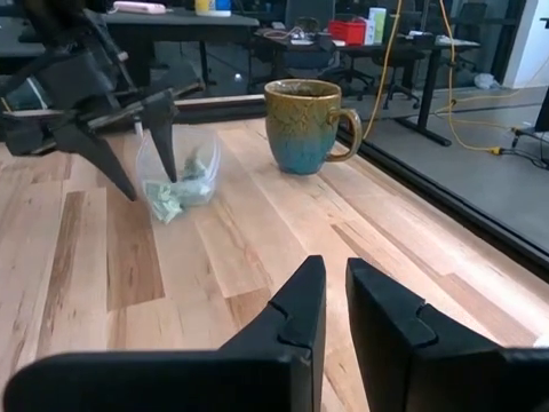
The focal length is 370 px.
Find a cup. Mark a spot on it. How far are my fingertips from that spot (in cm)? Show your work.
Where the fingertips would meet: at (340, 270), depth ≈ 10.9 cm
Cup: at (302, 101), depth ≈ 45.0 cm
Forward = object depth − fingertip depth = 45.0 − 10.9 = 34.1 cm
Right of the fingertips ≈ -1.3 cm
Down from the fingertips ≈ -14.6 cm
Distance = √(forward² + right² + down²) = √(34.1² + (-1.3)² + (-14.6)²) = 37.1 cm
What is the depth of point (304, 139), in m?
0.479
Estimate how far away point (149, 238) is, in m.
0.379
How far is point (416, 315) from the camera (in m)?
0.070
